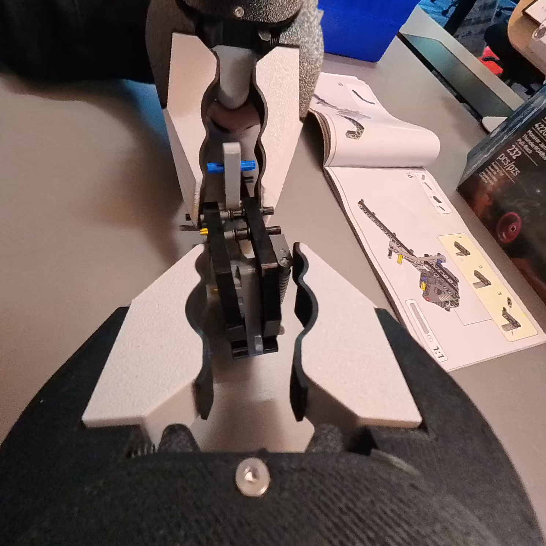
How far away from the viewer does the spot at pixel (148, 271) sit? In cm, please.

18.3

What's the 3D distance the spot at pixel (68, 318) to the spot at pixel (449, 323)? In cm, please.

25.7

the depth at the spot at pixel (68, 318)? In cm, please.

15.5

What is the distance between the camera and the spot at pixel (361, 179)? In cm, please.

29.0

